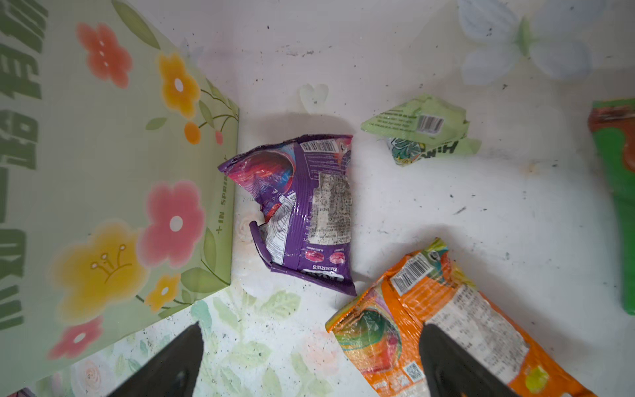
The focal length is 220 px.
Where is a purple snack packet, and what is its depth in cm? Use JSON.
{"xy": [292, 174], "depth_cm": 18.0}
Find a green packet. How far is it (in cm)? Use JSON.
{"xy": [424, 126], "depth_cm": 15.6}
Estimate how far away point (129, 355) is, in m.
0.328
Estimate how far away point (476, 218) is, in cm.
19.5
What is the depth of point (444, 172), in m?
0.203
